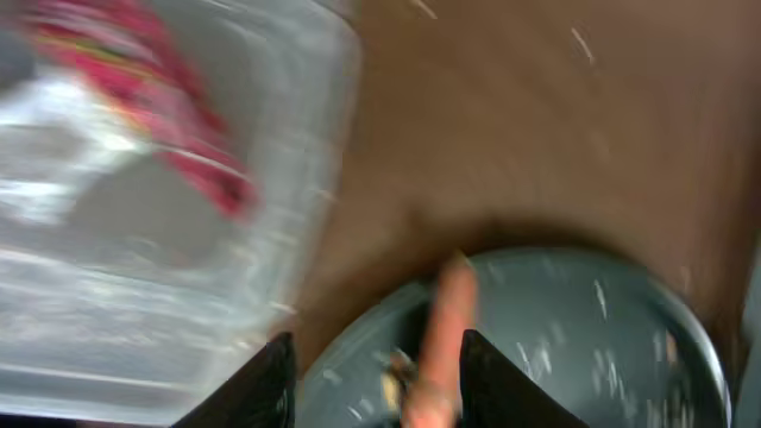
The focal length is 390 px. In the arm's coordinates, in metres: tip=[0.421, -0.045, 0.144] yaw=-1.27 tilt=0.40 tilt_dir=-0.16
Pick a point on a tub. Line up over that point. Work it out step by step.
Tub: pixel (312, 202)
Where the gripper would land: (336, 243)
Offset right in the picture ≈ -0.015 m
Offset up in the picture ≈ 0.026 m
Picture right, in the arm's axes = (cos(yaw), sin(yaw)) = (cos(-1.27), sin(-1.27)) = (0.296, -0.955)
Picture up, in the arm's axes = (-sin(yaw), cos(yaw)) = (0.955, 0.296)
Move = offset right * picture right + offset up * picture up = -0.015 * (0.296, -0.955) + 0.026 * (0.955, 0.296) = (0.020, 0.022) m
Target = tip + move = (0.421, -0.045) + (0.020, 0.022) = (0.441, -0.023) m
Length of the move = sqrt(0.020^2 + 0.022^2) = 0.030 m
Already lined up (within 0.02 m)? 0.030 >= 0.02, so no
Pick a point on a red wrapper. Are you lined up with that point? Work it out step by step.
Red wrapper: pixel (178, 119)
Where the gripper would land: (336, 243)
Offset right in the picture ≈ -0.086 m
Offset up in the picture ≈ 0.072 m
Picture right, in the arm's axes = (cos(yaw), sin(yaw)) = (cos(-1.27), sin(-1.27)) = (0.296, -0.955)
Picture up, in the arm's axes = (-sin(yaw), cos(yaw)) = (0.955, 0.296)
Move = offset right * picture right + offset up * picture up = -0.086 * (0.296, -0.955) + 0.072 * (0.955, 0.296) = (0.043, 0.103) m
Target = tip + move = (0.421, -0.045) + (0.043, 0.103) = (0.464, 0.058) m
Length of the move = sqrt(0.043^2 + 0.103^2) = 0.112 m
Lined up (within 0.02 m)? 0.112 >= 0.02, so no
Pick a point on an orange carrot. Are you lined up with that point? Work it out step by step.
Orange carrot: pixel (442, 339)
Where the gripper would land: (336, 243)
Offset right in the picture ≈ 0.064 m
Offset up in the picture ≈ -0.057 m
Picture right, in the arm's axes = (cos(yaw), sin(yaw)) = (cos(-1.27), sin(-1.27)) = (0.296, -0.955)
Picture up, in the arm's axes = (-sin(yaw), cos(yaw)) = (0.955, 0.296)
Move = offset right * picture right + offset up * picture up = 0.064 * (0.296, -0.955) + (-0.057) * (0.955, 0.296) = (-0.035, -0.078) m
Target = tip + move = (0.421, -0.045) + (-0.035, -0.078) = (0.386, -0.123) m
Length of the move = sqrt((-0.035)^2 + (-0.078)^2) = 0.085 m
Lined up (within 0.02 m)? 0.085 >= 0.02, so no
